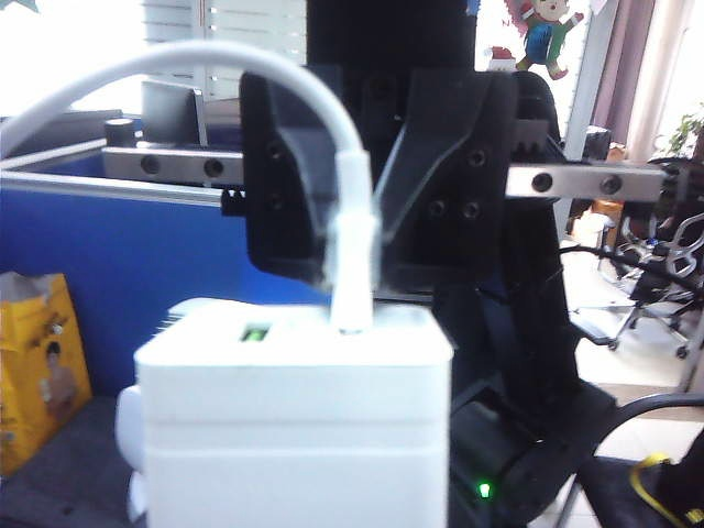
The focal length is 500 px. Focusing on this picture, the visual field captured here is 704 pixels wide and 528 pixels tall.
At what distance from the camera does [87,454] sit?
74.5 centimetres

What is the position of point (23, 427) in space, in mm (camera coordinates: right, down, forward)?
(-498, 239, 737)

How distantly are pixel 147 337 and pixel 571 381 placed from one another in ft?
2.400

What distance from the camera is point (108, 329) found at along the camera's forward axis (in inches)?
33.92

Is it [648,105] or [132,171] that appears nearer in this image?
[132,171]

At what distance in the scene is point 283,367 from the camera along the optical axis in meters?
0.079

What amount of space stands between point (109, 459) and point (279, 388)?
807mm

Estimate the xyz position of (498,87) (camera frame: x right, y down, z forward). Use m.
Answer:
(0.038, -0.049, 0.139)

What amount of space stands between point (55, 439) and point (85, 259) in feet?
0.924

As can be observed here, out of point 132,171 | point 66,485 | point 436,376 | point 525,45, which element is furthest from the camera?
point 525,45

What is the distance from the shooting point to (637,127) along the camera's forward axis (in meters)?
3.532

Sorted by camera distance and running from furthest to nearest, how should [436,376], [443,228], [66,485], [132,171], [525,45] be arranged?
[525,45] → [66,485] → [132,171] → [443,228] → [436,376]

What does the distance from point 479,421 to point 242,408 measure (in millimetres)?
347

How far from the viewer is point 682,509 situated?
3.458 ft

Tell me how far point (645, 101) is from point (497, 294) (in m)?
3.860

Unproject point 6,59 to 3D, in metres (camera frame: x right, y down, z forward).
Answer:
(-1.293, -0.748, 1.808)

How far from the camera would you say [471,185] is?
0.146m

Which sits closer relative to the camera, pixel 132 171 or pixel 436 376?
pixel 436 376

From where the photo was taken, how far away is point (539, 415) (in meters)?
0.356

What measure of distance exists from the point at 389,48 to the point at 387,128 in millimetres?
25

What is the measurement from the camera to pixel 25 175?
0.811 m

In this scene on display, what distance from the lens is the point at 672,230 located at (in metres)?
2.504

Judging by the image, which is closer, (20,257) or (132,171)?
(132,171)
